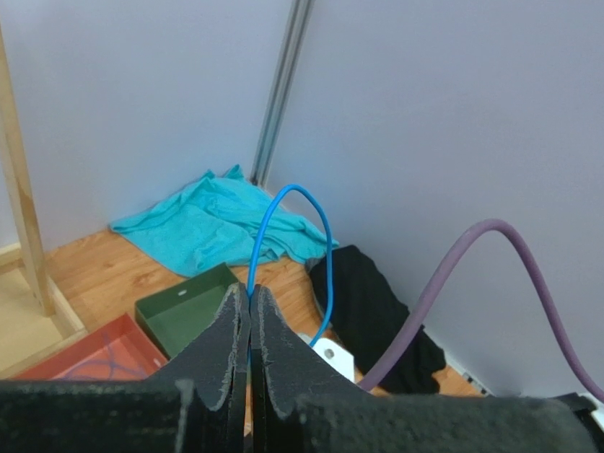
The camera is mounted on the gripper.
Okay, the spot at pixel 459,408 versus the spot at pixel 289,47: which one's closer to the camera? Use a full sentence.
Depth-wise, of the spot at pixel 459,408 and the spot at pixel 289,47, the nearer is the spot at pixel 459,408.
How far is the spot at pixel 42,323 from where the picture was taken? Use a full sentence.
As far as I can tell, the spot at pixel 42,323 is 71.6 cm from the camera.
the spot at pixel 480,325 or the spot at pixel 587,182 nearer to camera
Use a full sentence.
Checking the spot at pixel 480,325 against the spot at pixel 587,182, the one with less depth is the spot at pixel 587,182.
What is the distance between the camera and the spot at pixel 29,129? Use a full sentence.
From where the picture was taken, the spot at pixel 29,129 is about 65.6 cm away.
The spot at pixel 587,182 is how far from the spot at pixel 42,323? Use a full sentence.
The distance of the spot at pixel 42,323 from the spot at pixel 587,182 is about 84.5 cm.
Give the 3D distance separating the spot at pixel 335,80 and the spot at pixel 459,408. Use a full sentence.
The actual distance between the spot at pixel 335,80 and the spot at pixel 459,408 is close to 93.7 cm.
